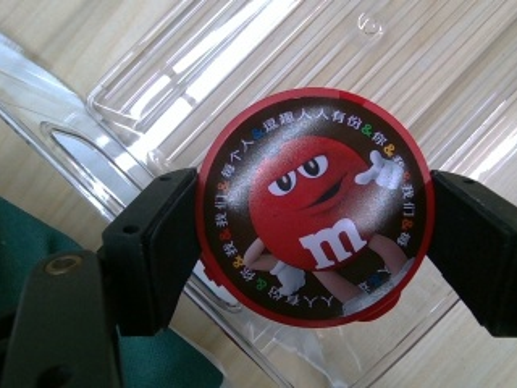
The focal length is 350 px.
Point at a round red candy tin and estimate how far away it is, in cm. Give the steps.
Pixel: (315, 198)
Edge pixels: (315, 88), (315, 325)
Apparent size = 325 - 88 = 237 px
Actual size ≈ 6.2 cm
Depth = focal length × actual size / apparent size = 350 × 6.2 / 237 = 9.2 cm
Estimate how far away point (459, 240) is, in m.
0.09
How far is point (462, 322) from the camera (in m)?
0.17
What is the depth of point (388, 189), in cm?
9.2
